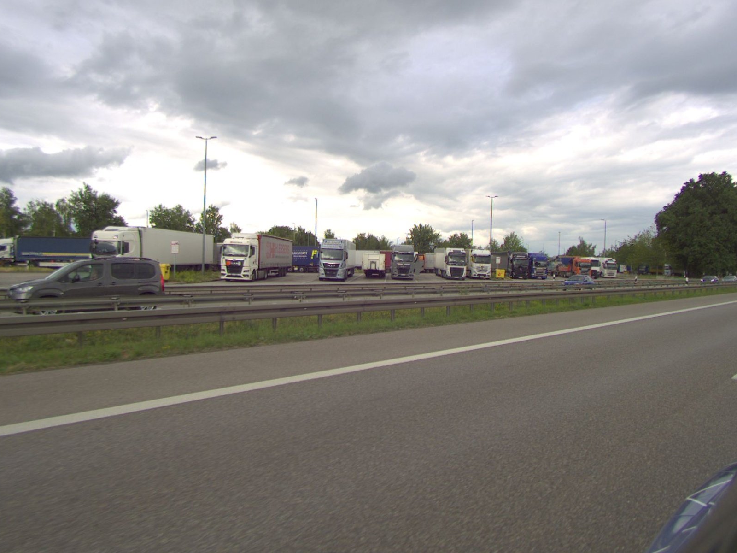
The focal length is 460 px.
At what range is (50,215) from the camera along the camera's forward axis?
229 feet

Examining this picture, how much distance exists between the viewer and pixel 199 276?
117ft

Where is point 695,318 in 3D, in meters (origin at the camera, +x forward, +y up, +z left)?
(15.57, -1.29, -10.45)

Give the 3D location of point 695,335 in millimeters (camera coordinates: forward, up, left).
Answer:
(11421, -1338, -7666)

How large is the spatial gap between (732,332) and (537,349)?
22.2 feet

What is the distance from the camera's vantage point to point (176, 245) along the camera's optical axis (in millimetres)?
34178

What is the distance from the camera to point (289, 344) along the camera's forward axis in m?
9.06

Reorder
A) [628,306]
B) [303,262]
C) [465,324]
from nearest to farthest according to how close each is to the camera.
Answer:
1. [465,324]
2. [628,306]
3. [303,262]

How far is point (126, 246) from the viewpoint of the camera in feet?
102

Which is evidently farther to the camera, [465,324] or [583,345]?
[465,324]

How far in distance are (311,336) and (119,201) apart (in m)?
74.8

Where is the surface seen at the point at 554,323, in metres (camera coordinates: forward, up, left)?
(13.65, -1.29, -5.34)

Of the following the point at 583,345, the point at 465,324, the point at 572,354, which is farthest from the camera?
the point at 465,324

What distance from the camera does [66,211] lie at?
68067 millimetres

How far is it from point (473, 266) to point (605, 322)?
49249 mm

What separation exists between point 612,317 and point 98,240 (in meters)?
31.2

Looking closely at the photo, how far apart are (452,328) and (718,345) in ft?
17.9

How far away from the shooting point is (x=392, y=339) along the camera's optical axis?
997 cm

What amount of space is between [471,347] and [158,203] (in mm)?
79483

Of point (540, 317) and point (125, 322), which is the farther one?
point (540, 317)

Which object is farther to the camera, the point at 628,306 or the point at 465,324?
the point at 628,306

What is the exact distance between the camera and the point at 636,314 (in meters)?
17.2

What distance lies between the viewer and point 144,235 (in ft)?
110
